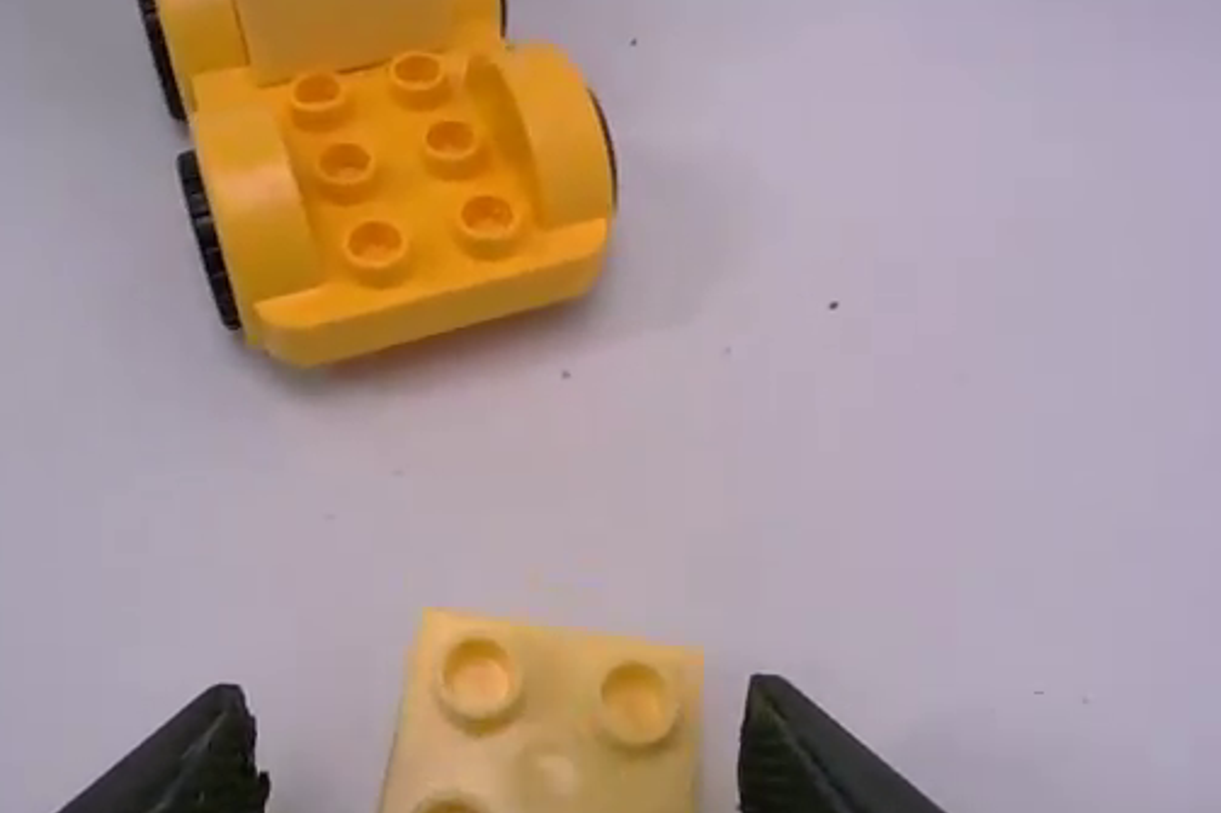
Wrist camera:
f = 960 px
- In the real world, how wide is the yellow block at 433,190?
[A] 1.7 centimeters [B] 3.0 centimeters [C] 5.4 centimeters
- C
